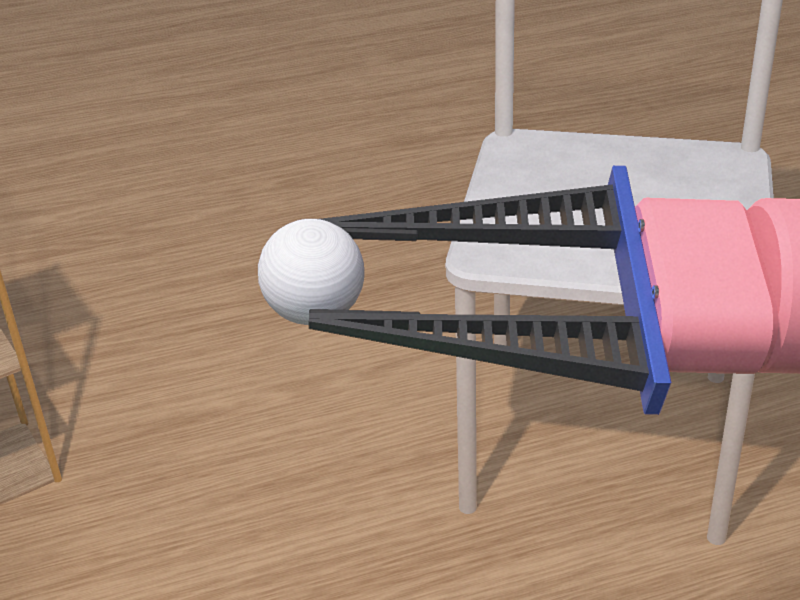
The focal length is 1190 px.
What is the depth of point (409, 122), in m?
2.91
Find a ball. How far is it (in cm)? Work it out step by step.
Position in the image: (310, 269)
Edge pixels: (261, 288), (359, 251)
Size in the image = √((359 − 261)² + (288 − 251)²) = 105 px
Actual size ≈ 3.8 cm
Depth = focal length × actual size ÷ size in the image = 1190 × 3.8 ÷ 105 = 43.1 cm
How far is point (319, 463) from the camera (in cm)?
195.9
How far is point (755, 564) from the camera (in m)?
1.75
